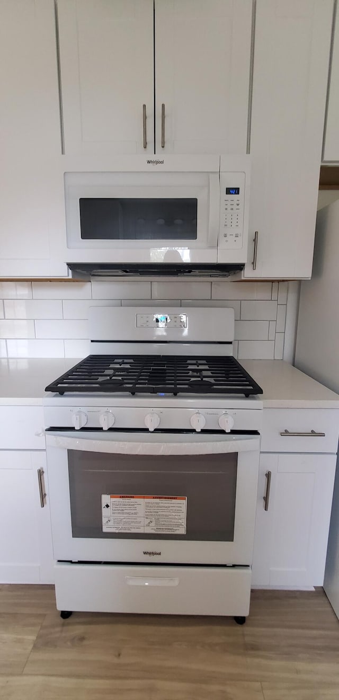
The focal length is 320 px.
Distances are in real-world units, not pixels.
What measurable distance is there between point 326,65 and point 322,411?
1.30 metres

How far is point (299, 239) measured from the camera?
133 cm

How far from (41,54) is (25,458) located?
1533 mm

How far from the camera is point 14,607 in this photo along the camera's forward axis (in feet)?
4.20

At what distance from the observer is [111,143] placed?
126 cm

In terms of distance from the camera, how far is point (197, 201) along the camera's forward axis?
1215mm

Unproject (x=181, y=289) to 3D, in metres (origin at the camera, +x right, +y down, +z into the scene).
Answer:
(0.06, -0.31, 1.65)

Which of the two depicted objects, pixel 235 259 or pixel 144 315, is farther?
pixel 144 315

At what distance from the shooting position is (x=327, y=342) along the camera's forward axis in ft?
4.47

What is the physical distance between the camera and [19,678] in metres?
1.05

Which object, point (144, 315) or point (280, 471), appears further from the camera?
point (144, 315)

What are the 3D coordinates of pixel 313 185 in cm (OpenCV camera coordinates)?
(58, -66, 130)

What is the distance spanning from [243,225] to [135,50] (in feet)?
2.52

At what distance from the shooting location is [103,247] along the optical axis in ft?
4.08

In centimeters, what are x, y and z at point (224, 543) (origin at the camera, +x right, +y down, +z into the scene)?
(19, 68, 113)

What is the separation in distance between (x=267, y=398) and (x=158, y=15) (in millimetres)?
1456

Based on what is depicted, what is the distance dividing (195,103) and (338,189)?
826 mm

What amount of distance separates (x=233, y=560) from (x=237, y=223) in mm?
1227

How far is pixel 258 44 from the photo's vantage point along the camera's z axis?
121 cm

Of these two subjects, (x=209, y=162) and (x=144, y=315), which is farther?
(x=144, y=315)

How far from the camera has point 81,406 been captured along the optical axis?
1.08 metres
